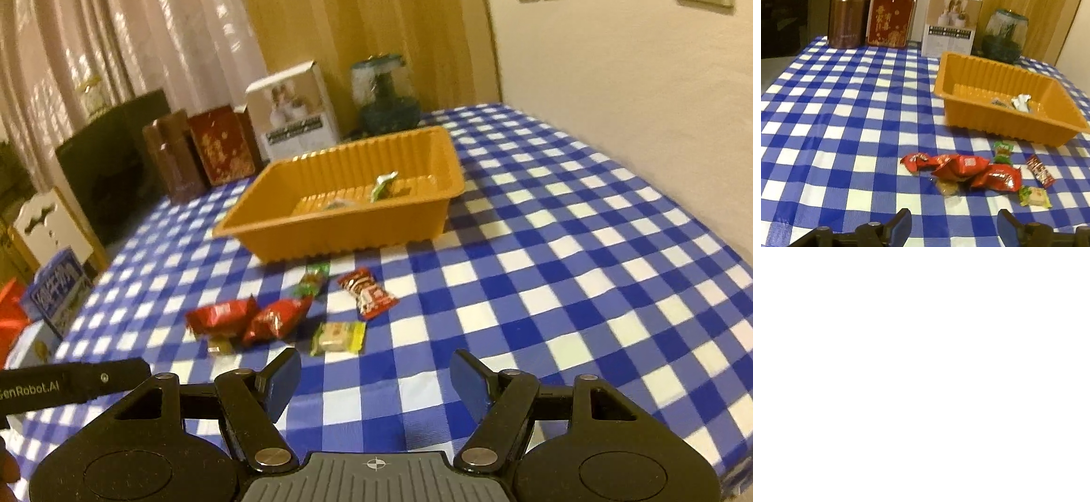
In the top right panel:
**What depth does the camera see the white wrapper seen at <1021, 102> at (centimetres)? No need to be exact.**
~44 centimeters

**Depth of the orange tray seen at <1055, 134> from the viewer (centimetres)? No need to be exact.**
~36 centimeters

